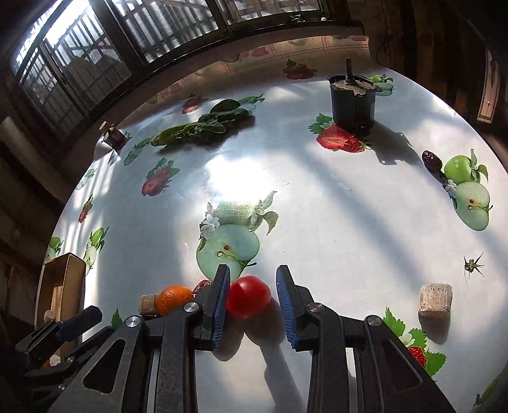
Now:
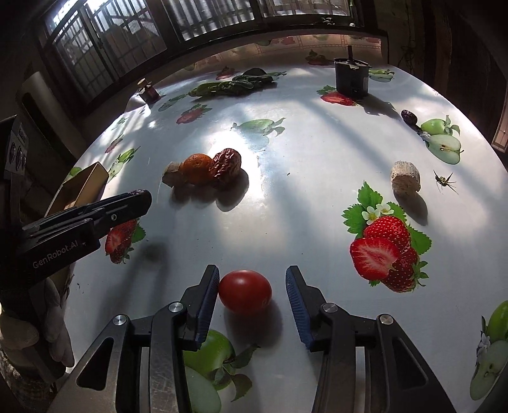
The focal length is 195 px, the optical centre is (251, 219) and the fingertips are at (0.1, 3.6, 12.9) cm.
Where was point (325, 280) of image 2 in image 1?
out of view
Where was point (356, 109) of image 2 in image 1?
[367, 158]
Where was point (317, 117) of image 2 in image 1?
[320, 185]
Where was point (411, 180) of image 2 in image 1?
[442, 313]
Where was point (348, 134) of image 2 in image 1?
[365, 217]
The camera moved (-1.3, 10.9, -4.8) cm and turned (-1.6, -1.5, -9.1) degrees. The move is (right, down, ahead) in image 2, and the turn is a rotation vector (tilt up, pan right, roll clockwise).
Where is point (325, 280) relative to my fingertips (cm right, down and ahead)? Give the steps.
In image 1: out of view, so can't triangulate
Depth ≈ 11.9 cm
Right of the camera ≈ 5.0 cm
Down from the camera ≈ 4.1 cm
Offset = (right, down, depth) - fingertips = (5.0, 4.1, 11.9) - (0.1, 3.6, 12.9) = (4.9, 0.5, -1.0) cm
Between the fingers? maybe
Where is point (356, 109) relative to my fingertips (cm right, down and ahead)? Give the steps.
In image 1: (367, 158)
Lens distortion: too large to triangulate
Depth ≈ 21.8 cm
Right of the camera ≈ 15.2 cm
Down from the camera ≈ -15.8 cm
Offset = (right, down, depth) - fingertips = (15.2, -15.8, 21.8) - (0.1, 3.6, 12.9) = (15.1, -19.4, 8.9) cm
Between the fingers? no
